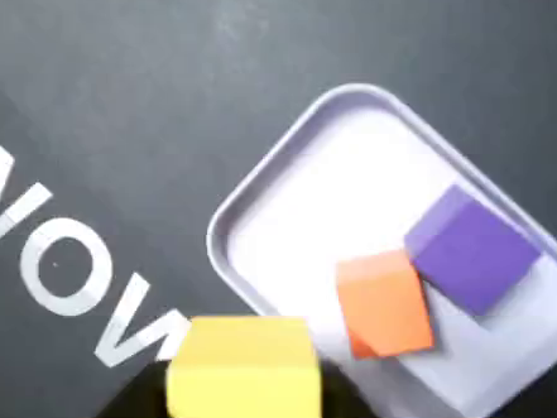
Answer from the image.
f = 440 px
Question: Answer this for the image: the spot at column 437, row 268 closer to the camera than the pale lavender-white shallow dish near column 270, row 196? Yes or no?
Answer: yes

